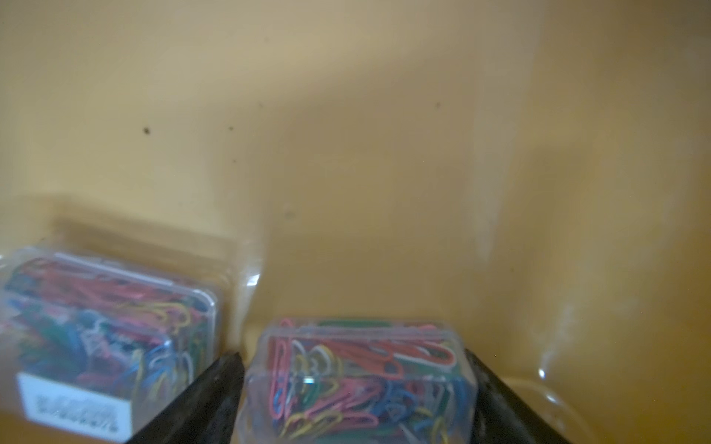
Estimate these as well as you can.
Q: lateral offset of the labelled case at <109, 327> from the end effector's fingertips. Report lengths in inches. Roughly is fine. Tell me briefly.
Just about 3 inches left.
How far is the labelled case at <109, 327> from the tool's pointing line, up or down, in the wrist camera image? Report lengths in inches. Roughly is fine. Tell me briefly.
Jog 1 inch up.
